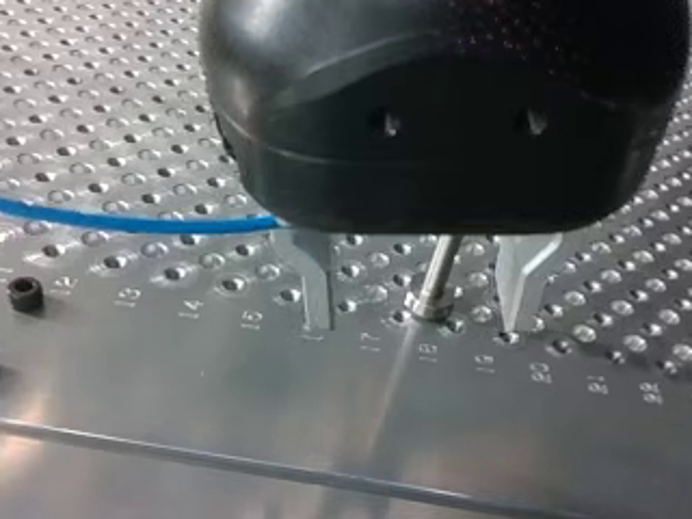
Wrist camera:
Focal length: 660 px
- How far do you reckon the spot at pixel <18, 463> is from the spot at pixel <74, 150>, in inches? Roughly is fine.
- 6 inches or so.
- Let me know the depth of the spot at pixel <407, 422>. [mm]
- Its depth is about 196 millimetres.
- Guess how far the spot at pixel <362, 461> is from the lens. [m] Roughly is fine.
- Close to 0.18 metres.
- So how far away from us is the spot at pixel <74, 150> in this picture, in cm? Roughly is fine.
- The depth is 27 centimetres.
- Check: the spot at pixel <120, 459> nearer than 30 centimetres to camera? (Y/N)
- Y.
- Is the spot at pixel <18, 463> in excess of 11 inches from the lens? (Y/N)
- N.
